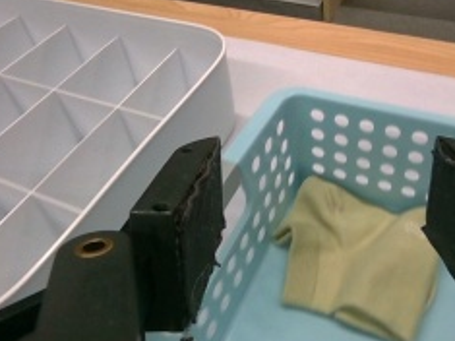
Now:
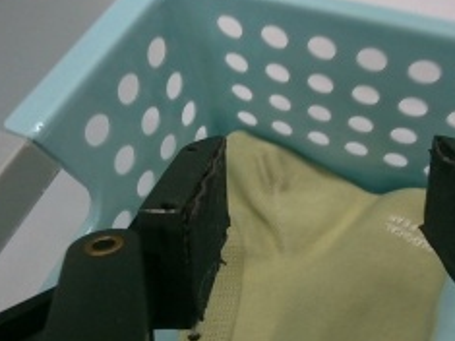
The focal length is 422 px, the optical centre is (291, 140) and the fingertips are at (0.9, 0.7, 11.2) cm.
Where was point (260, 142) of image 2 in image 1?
[326, 183]
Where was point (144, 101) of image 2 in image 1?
[272, 153]
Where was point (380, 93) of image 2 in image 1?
[397, 150]
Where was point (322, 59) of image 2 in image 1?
[366, 132]
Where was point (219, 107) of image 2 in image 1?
[303, 161]
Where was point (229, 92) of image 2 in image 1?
[310, 151]
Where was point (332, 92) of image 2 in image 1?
[370, 150]
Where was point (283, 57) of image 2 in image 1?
[344, 131]
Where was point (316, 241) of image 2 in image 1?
[361, 240]
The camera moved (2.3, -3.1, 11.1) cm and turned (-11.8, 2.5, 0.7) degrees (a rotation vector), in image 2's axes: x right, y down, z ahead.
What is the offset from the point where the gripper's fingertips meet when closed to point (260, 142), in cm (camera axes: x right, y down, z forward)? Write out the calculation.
Same point in image 1: (326, 183)
Lens distortion: small
With the camera's turn undone = (326, 183) rotated by (11.8, -2.5, -0.7) degrees = (307, 95)
Parallax in x = 307 - 260 = 47 px
Pixels from centre = 307 - 291 = 16 px
Depth = (focal length · move right - pixels from centre · move ahead) / parallax = (422 · 2.3 - 16 · 11.1) / 47 = (970.6 - 177.6) / 47 = 793 / 47 = 16.9 cm
Right of the camera = (x - centre x) · depth / focal length = (260 - 291) · 16.9 / 422 = -1.2 cm
Down from the camera = (y - centre y) · depth / focal length = (142 - 140) · 16.9 / 422 = 0.1 cm
From the fingertips = (right, down, depth) - fingertips = (-1.2, 0.1, 16.9) - (0.9, 0.7, 11.2) = (-2.1, -0.6, 5.7) cm
Would closing now pinch that exact spot? no
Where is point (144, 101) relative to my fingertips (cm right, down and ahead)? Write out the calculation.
Same point in image 1: (272, 153)
Lens distortion: small
With the camera's turn undone = (272, 153) rotated by (11.8, -2.5, -0.7) degrees = (253, 66)
Parallax in x = 253 - 144 = 109 px
Pixels from centre = 253 - 291 = -38 px
Depth = (focal length · move right - pixels from centre · move ahead) / parallax = (422 · 2.3 - (-38) · 11.1) / 109 = (970.6 - (-421.8)) / 109 = 1392.4 / 109 = 12.8 cm
Right of the camera = (x - centre x) · depth / focal length = (144 - 291) · 12.8 / 422 = -4.5 cm
Down from the camera = (y - centre y) · depth / focal length = (101 - 140) · 12.8 / 422 = -1.2 cm
From the fingertips = (right, down, depth) - fingertips = (-4.5, -1.2, 12.8) - (0.9, 0.7, 11.2) = (-5.4, -1.9, 1.6) cm
Would closing now pinch that exact spot? no
